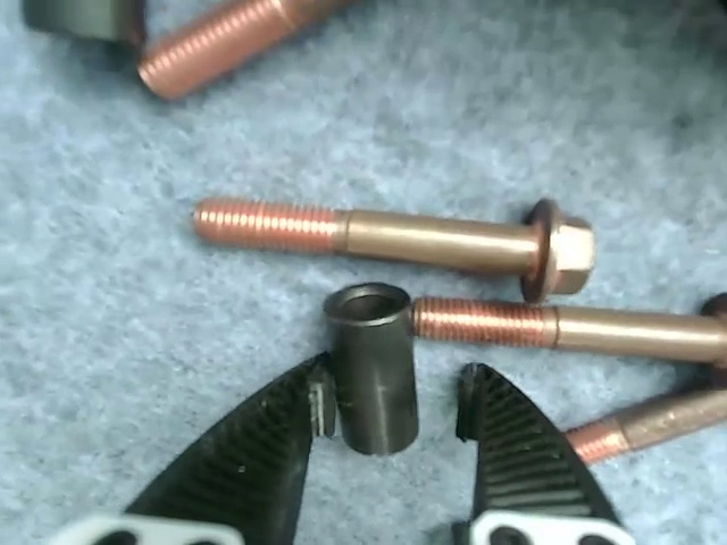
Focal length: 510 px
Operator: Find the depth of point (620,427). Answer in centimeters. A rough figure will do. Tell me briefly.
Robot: I'd estimate 12 centimetres.
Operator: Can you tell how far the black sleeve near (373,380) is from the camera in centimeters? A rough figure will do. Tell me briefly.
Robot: The depth is 10 centimetres.
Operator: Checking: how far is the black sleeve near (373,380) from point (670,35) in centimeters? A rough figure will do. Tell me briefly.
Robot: Approximately 8 centimetres.
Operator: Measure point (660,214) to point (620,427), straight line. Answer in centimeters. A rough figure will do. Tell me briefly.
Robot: It comes to 5 centimetres.
